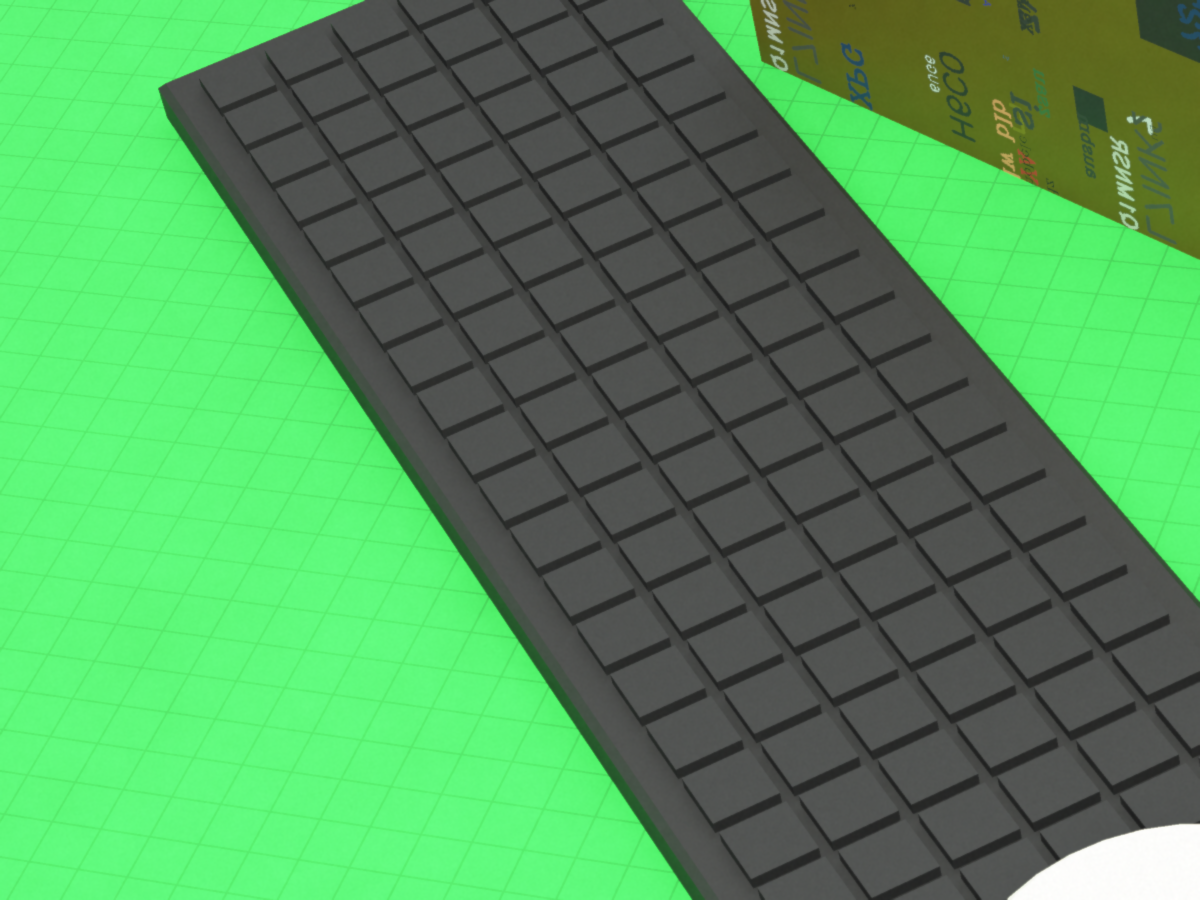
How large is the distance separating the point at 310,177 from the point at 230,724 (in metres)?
0.18

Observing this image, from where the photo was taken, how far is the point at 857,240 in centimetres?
114.3

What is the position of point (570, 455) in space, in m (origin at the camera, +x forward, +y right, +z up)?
(1.099, -0.007, -0.001)

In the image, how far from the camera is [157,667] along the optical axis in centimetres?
109.6

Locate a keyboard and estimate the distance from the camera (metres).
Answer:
[711, 448], 1.092 metres

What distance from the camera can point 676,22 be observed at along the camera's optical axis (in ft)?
4.01

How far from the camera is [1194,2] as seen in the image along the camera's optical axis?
107.6 centimetres

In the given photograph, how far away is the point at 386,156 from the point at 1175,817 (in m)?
0.32

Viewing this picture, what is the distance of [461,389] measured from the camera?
3.686 feet

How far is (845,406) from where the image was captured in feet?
3.59

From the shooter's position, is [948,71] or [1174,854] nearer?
[1174,854]

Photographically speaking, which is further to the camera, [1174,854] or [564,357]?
[564,357]

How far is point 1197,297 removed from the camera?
112.6cm

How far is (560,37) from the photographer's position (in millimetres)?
1221

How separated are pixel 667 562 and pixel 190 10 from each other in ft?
0.97

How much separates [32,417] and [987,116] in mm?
248

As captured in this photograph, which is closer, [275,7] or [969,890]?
[969,890]

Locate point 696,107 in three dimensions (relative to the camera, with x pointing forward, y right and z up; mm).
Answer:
(1190, 24, 86)
